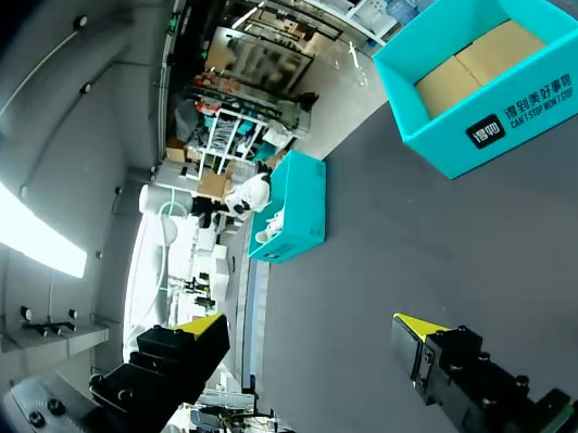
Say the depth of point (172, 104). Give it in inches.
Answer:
150.6 in
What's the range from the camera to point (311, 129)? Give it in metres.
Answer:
3.321 m
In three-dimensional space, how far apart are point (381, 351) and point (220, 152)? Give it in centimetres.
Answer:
425.6 cm
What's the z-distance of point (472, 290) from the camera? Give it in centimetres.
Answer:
24.3 cm
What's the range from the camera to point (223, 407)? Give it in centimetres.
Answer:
186.2 cm
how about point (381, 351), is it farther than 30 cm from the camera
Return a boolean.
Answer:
True
